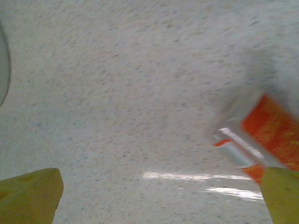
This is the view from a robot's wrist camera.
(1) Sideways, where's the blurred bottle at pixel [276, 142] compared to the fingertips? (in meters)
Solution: Right by 0.078 m
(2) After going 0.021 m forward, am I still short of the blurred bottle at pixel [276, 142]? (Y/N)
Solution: Y
